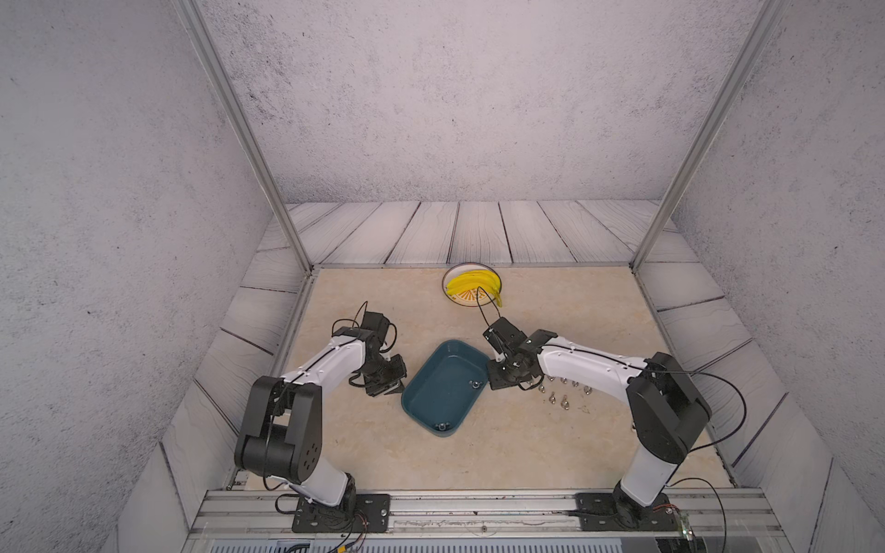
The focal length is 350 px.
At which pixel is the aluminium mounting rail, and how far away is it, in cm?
(415, 514), 76.1 cm
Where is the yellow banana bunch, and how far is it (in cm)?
(487, 280), 111.9 cm
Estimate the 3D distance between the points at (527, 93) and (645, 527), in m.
1.008
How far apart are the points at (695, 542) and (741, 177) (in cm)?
80.9
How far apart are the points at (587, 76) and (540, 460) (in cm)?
91.5
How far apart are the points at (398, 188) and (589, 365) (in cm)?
75.4
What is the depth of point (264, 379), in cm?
48.5
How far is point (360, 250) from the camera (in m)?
1.223
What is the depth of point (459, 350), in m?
0.949
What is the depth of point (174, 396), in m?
0.679
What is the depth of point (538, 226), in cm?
115.2
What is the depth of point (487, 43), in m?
0.773
